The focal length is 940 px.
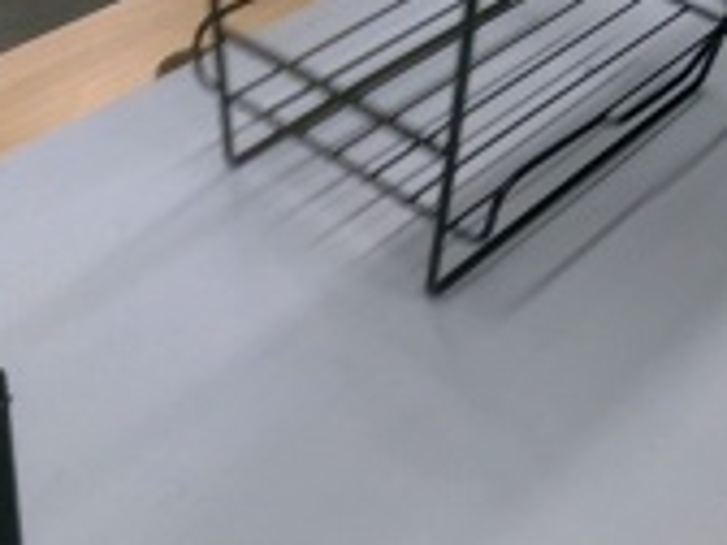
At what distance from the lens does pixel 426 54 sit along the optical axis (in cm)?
46.1

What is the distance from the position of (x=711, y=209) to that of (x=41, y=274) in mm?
263

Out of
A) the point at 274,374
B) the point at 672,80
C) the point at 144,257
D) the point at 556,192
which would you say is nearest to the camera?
the point at 274,374

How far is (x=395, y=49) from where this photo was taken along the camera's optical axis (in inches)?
18.18

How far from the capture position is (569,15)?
49.5 cm

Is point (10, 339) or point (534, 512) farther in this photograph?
point (10, 339)

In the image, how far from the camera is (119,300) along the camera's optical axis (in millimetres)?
332

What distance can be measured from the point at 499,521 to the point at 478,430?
1.31 inches

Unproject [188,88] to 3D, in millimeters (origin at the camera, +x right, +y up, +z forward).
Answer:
(-80, 82, 429)

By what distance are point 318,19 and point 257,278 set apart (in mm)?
185

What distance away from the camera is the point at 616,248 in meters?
0.370

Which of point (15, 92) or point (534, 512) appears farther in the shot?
point (15, 92)

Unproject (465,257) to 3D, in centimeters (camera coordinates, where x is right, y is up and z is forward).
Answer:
(3.7, 0.5, 36.0)

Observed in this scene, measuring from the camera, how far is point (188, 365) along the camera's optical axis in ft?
1.025

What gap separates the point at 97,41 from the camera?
1.607 feet

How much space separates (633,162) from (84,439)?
25.4cm

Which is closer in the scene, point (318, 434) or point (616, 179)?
point (318, 434)

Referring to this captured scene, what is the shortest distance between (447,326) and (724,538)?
11.2cm

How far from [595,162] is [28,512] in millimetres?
267

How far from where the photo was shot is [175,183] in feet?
1.248

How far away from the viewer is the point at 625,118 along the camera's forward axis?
1.409ft

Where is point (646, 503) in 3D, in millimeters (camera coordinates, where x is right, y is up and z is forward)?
(85, -70, 286)

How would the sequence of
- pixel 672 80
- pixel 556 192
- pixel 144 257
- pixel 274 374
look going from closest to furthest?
pixel 274 374, pixel 144 257, pixel 556 192, pixel 672 80
